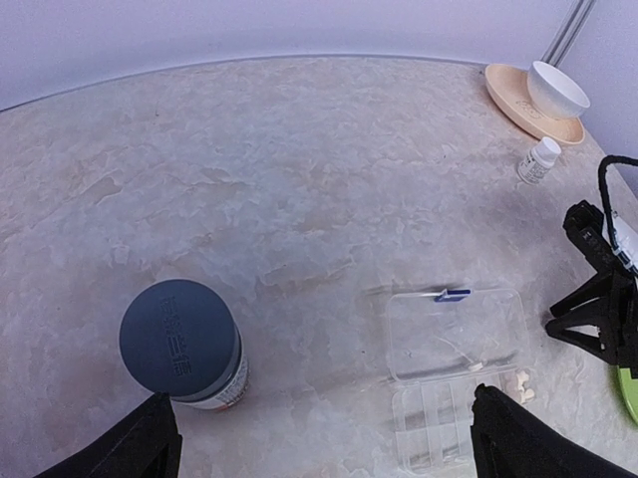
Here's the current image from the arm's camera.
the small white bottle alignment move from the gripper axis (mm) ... right by 263 and up by 20
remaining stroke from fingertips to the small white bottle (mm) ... 296
